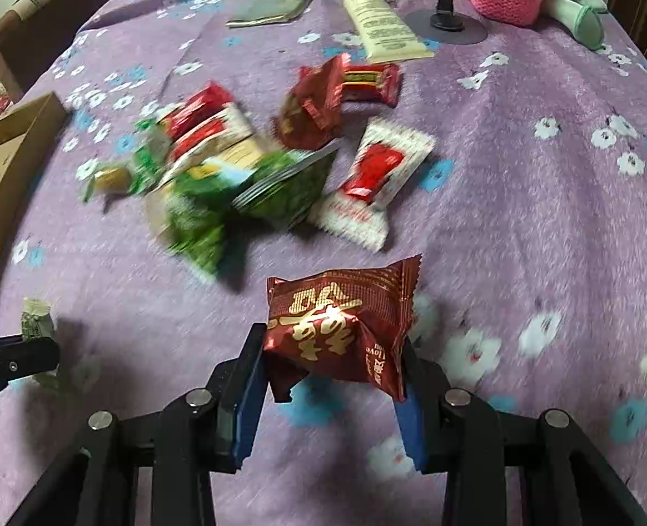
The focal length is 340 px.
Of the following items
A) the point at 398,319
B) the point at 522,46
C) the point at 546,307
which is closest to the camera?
the point at 398,319

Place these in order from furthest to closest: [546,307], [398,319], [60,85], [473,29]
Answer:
[60,85], [473,29], [546,307], [398,319]

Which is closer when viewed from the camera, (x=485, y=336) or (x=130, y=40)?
(x=485, y=336)

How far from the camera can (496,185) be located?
16.3cm

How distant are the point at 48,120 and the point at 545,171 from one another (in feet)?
1.448

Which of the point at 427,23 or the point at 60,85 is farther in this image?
the point at 60,85

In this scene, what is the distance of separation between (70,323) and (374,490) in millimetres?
191

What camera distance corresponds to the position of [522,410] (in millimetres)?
118

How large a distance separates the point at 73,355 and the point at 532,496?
0.220 metres

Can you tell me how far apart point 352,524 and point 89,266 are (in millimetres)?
205

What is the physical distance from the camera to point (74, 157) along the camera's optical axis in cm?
24.0

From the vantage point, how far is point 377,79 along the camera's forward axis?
196 millimetres

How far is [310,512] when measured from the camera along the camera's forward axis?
0.114 m

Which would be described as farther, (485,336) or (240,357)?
(485,336)

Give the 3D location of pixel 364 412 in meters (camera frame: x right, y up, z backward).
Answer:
(0.016, -0.061, -0.131)

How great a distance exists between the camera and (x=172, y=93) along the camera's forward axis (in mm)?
247

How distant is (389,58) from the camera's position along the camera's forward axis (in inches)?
8.73

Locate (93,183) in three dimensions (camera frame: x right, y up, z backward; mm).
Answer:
(-159, 52, -192)

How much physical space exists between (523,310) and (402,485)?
0.092m

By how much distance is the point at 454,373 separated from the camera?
0.131 metres

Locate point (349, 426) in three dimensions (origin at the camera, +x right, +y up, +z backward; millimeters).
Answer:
(11, -67, -129)

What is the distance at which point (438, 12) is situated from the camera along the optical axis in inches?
10.04

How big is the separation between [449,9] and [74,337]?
409mm
